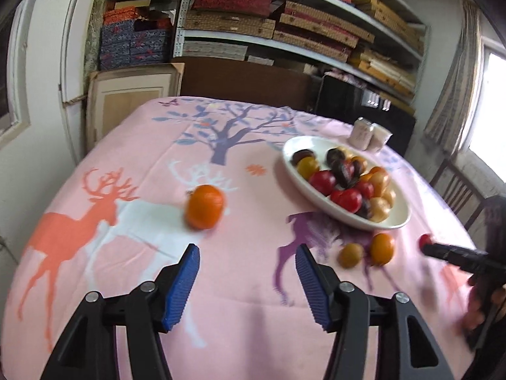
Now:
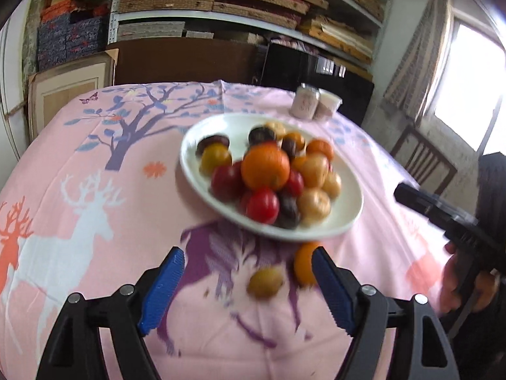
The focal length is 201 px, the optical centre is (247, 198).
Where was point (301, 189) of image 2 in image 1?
[371, 194]
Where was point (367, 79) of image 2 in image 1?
[409, 113]
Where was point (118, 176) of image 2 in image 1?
[226, 169]
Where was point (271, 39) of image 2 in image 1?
[324, 71]
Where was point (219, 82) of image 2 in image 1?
[287, 108]
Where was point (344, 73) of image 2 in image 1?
[388, 107]
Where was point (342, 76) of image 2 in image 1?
[386, 109]
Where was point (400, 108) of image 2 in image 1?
[438, 143]
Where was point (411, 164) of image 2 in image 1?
[447, 195]
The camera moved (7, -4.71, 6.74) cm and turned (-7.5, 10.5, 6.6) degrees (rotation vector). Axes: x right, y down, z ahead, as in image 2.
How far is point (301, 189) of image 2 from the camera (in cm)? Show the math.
In image 1: (371, 194)
Lens distortion: too large to triangulate
Depth ≈ 21.3 cm
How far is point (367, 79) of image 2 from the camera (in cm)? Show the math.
In image 1: (409, 113)
Lens distortion: too large to triangulate
Depth ≈ 120.8 cm
